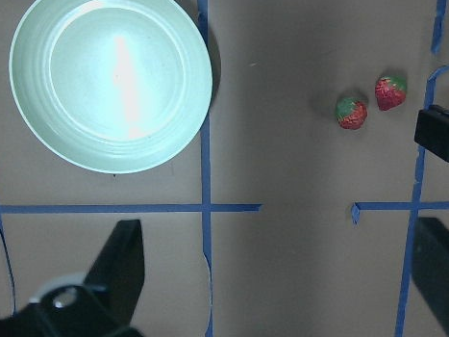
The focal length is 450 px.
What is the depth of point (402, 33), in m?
0.457
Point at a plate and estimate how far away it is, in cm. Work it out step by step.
Pixel: (112, 82)
Endpoints: (10, 74), (211, 74)
Span in the image = 211 - 10 = 201 px
Physical span ≈ 19.5 cm
Depth = focal length · physical span / span in the image = 450 · 19.5 / 201 = 43.7 cm
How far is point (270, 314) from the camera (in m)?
0.554
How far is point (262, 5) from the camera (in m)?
0.447
